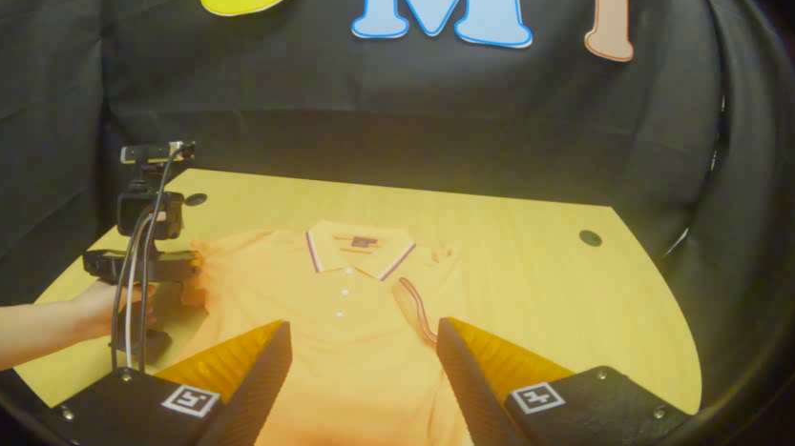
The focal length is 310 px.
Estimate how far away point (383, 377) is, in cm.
29.0
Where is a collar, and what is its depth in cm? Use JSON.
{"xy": [386, 245], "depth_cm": 49.5}
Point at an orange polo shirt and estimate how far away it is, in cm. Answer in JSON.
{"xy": [356, 345], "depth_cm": 33.1}
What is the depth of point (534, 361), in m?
0.092
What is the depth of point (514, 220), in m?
0.565
